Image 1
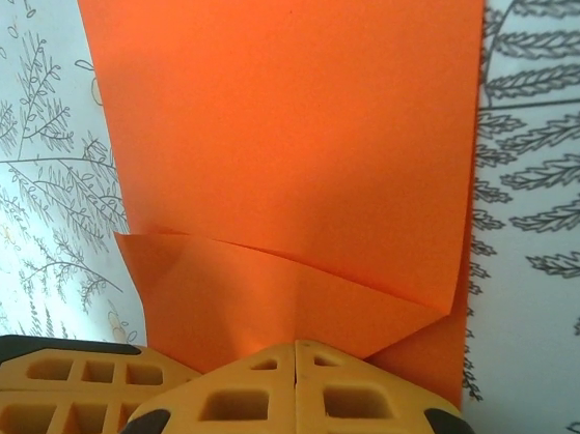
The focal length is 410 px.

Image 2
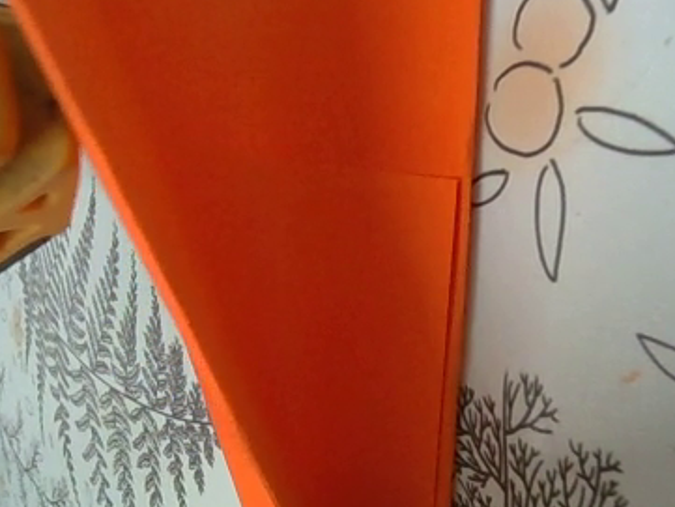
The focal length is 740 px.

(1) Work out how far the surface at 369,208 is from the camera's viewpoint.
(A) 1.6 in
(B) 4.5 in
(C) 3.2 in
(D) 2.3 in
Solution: (C)
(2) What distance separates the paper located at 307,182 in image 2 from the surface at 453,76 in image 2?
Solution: 0.7 in
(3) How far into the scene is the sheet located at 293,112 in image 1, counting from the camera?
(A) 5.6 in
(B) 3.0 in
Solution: (B)
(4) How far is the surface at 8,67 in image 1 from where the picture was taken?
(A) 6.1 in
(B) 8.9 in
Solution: (A)
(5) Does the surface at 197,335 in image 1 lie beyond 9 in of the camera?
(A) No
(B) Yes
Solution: (A)
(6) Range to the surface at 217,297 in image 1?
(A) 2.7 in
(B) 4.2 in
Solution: (B)
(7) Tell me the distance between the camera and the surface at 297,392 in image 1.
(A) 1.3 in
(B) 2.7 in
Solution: (B)
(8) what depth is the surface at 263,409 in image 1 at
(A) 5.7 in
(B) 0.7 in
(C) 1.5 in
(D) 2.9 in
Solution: (D)
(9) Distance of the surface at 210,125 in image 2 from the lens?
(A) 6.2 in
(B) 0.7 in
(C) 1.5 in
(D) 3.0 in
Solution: (D)
